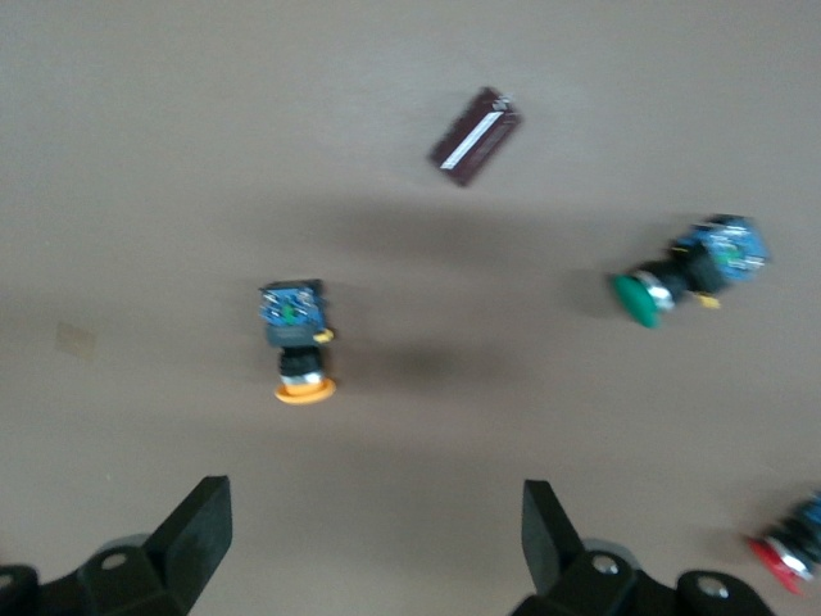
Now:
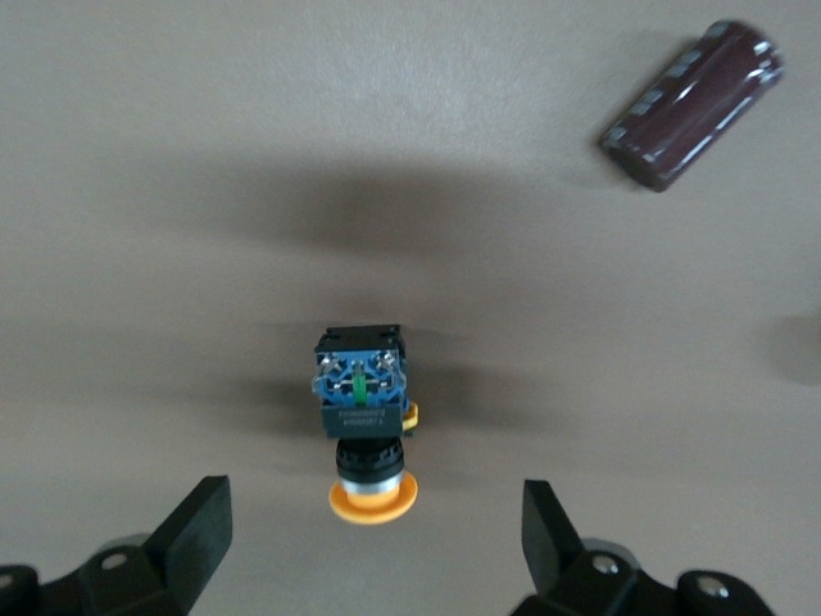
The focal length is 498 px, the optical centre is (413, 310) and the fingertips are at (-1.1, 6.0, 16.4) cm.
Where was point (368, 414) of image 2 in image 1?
[293, 330]
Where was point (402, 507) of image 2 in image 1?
[323, 395]
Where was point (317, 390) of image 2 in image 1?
[261, 315]
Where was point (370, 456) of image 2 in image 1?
[297, 359]
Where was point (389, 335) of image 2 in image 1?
[309, 283]
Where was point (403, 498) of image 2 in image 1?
[324, 389]
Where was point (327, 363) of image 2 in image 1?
[266, 297]
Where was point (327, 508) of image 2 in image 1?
[278, 403]
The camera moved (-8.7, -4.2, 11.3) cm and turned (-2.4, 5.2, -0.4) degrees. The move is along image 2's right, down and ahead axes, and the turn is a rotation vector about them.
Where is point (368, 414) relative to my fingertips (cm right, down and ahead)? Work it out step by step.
In image 1: (293, 330)
Lens distortion: small
Corrected for the turn = (293, 330) rotated by (2.4, -5.2, 0.4) degrees = (244, 308)
Parallax in x = 244 - 368 = -124 px
Pixels from centre = 244 - 413 = -169 px
Depth = (focal length · move right - pixels from centre · move ahead) / parallax = (498 · (-8.7) - (-169) · 11.3) / (-124) = (-4332.6 - (-1909.7)) / (-124) = -2422.9 / (-124) = 19.5 cm
Right of the camera = (x - centre x) · depth / focal length = (368 - 413) · 19.5 / 498 = -1.8 cm
Down from the camera = (y - centre y) · depth / focal length = (414 - 310) · 19.5 / 498 = 4.1 cm
From the fingertips = (right, down, depth) - fingertips = (-1.8, 4.1, 19.5) - (-1.1, 6.0, 16.4) = (-0.7, -1.9, 3.1) cm
Would the fingertips close on that exact spot? no
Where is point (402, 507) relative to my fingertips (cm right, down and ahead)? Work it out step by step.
In image 1: (323, 395)
Lens distortion: small
Corrected for the turn = (323, 395) rotated by (2.4, -5.2, 0.4) degrees = (276, 374)
Parallax in y = 374 - 507 = -133 px
Pixels from centre = 374 - 310 = 64 px
Depth = (focal length · move down - pixels from centre · move ahead) / parallax = (498 · (-4.2) - 64 · 11.3) / (-133) = (-2091.6 - 723.2) / (-133) = -2814.8 / (-133) = 21.2 cm
Right of the camera = (x - centre x) · depth / focal length = (402 - 413) · 21.2 / 498 = -0.5 cm
Down from the camera = (y - centre y) · depth / focal length = (507 - 310) · 21.2 / 498 = 8.4 cm
From the fingertips = (right, down, depth) - fingertips = (-0.5, 8.4, 21.2) - (-1.1, 6.0, 16.4) = (0.6, 2.4, 4.8) cm
Would the fingertips close on that exact spot? no
